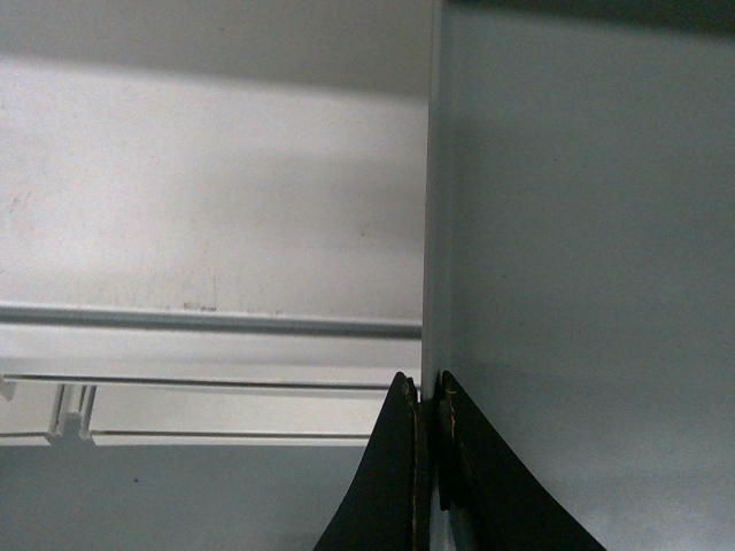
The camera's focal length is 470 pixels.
Camera distance of the tray near (x=586, y=230)?
1: 11.9 cm 2: 23.5 cm 3: 33.1 cm 4: 16.7 cm
Answer:
1
Depth check: which is nearer the camera, the spot at pixel (x=7, y=162) or the spot at pixel (x=508, y=409)?
1: the spot at pixel (x=7, y=162) 2: the spot at pixel (x=508, y=409)
Answer:
2
Is the camera more than 50 cm away from the spot at pixel (x=87, y=40)?
1: Yes 2: No
Answer:
2
What depth would a depth sensor at the camera report for the spot at pixel (x=474, y=354)?
1: 6.4 cm 2: 3.8 cm 3: 10.8 cm 4: 2.2 cm
Answer:
3
Along the viewing direction, how far away is the spot at pixel (x=515, y=56)?
1: 8.9 cm 2: 12.8 cm
Answer:
2
